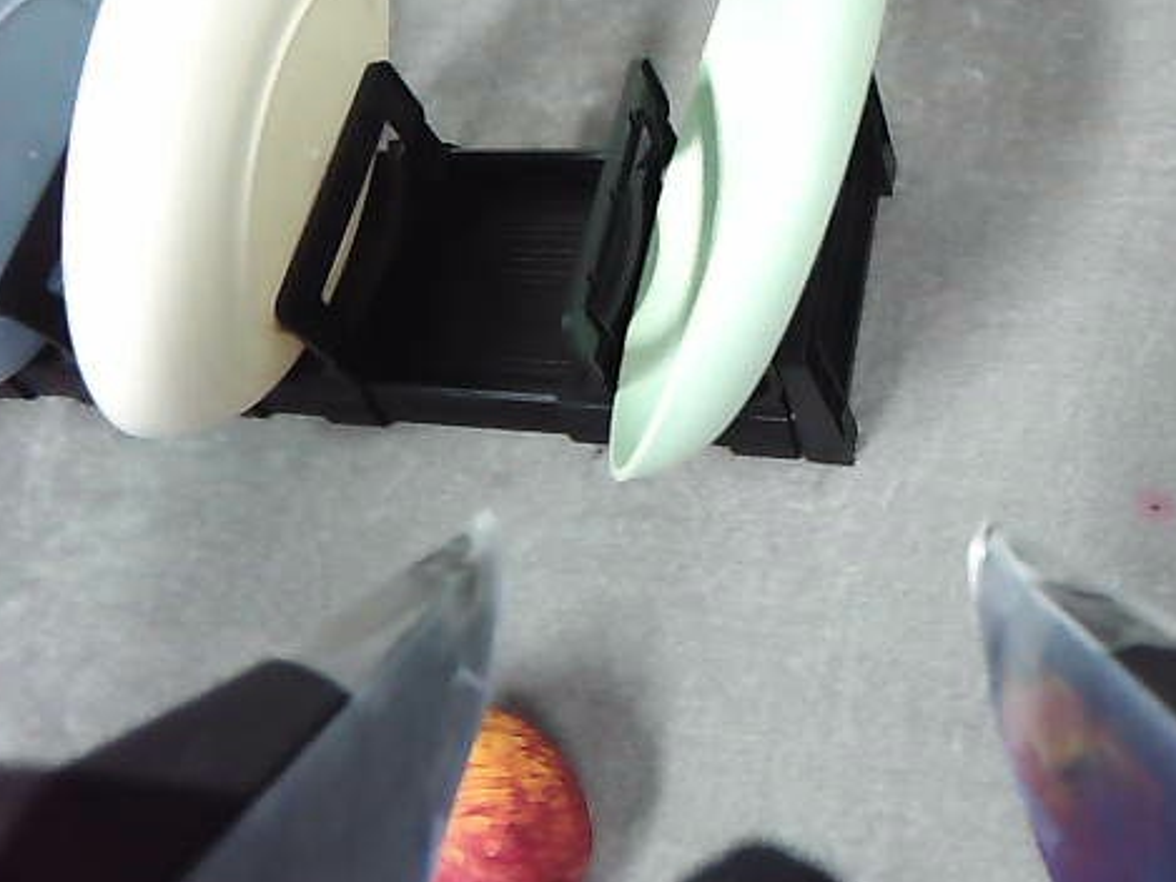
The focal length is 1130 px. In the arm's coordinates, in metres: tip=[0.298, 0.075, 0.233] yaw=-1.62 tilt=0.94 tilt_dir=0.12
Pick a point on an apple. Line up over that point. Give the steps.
Apple: pixel (517, 840)
Where the gripper would land: (912, 835)
Offset right in the picture ~ -0.095 m
Offset up in the picture ~ -0.007 m
Picture right, in the arm's axes = (cos(yaw), sin(yaw)) = (cos(-1.62), sin(-1.62)) = (-0.049, -0.999)
Picture up, in the arm's axes = (-sin(yaw), cos(yaw)) = (0.999, -0.049)
Move = offset right * picture right + offset up * picture up = -0.095 * (-0.049, -0.999) + (-0.007) * (0.999, -0.049) = (-0.002, 0.095) m
Target = tip + move = (0.298, 0.075) + (-0.002, 0.095) = (0.296, 0.170) m
Distance to move = sqrt((-0.002)**2 + 0.095**2) = 0.095 m
Already lined up (within 0.02 m)? 0.095 >= 0.02, so no
